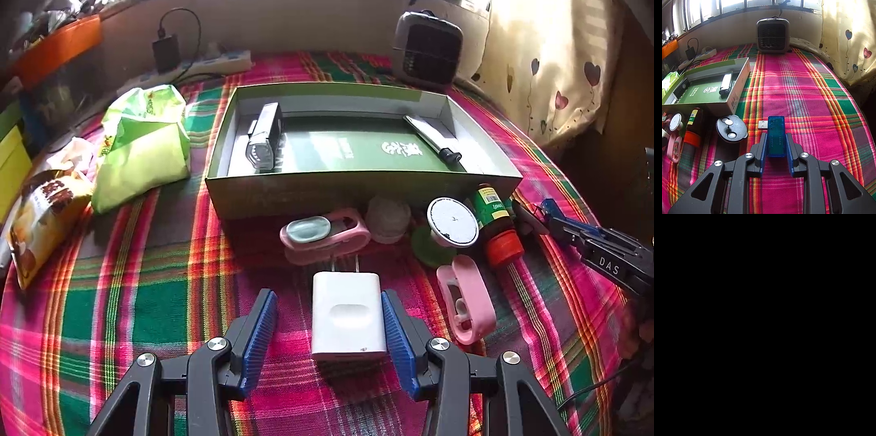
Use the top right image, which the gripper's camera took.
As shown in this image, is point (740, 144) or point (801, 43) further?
point (801, 43)

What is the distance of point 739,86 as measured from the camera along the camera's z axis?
0.172 m

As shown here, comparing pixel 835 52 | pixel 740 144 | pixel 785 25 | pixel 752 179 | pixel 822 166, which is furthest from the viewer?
pixel 835 52

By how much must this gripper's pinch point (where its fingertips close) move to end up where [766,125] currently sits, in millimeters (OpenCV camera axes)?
(-12, -15, 10)

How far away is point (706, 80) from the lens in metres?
0.236

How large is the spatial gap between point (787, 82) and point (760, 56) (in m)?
0.177

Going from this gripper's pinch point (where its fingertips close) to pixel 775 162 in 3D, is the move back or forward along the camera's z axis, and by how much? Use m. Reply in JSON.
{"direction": "back", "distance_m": 0.020}

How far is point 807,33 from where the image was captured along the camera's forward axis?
1.288 feet

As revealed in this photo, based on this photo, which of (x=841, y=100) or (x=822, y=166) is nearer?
(x=822, y=166)

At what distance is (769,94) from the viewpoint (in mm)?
181

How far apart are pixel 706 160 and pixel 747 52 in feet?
1.249

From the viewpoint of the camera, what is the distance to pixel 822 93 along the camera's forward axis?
0.586 feet

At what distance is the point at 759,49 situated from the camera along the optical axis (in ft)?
1.068

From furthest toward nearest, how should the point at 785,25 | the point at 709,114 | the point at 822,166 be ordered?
1. the point at 785,25
2. the point at 709,114
3. the point at 822,166

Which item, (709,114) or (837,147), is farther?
(709,114)

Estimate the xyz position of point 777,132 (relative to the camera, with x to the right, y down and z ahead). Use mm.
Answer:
(10, 31, 116)

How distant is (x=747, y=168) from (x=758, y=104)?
11.4 centimetres

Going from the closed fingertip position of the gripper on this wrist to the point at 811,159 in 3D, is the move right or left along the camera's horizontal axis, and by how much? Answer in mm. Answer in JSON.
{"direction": "right", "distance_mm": 24}

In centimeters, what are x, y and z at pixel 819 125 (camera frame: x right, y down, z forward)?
(7.4, 2.7, 13.4)

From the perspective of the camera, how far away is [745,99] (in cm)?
17.7

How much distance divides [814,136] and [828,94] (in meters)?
0.102

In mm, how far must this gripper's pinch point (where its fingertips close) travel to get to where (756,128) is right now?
31

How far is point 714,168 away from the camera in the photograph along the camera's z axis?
0.057m

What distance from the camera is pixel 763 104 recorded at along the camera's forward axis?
0.549ft

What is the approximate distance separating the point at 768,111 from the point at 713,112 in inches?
3.54

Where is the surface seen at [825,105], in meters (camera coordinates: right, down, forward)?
(0.098, -0.003, 0.159)

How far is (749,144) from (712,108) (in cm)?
7.8
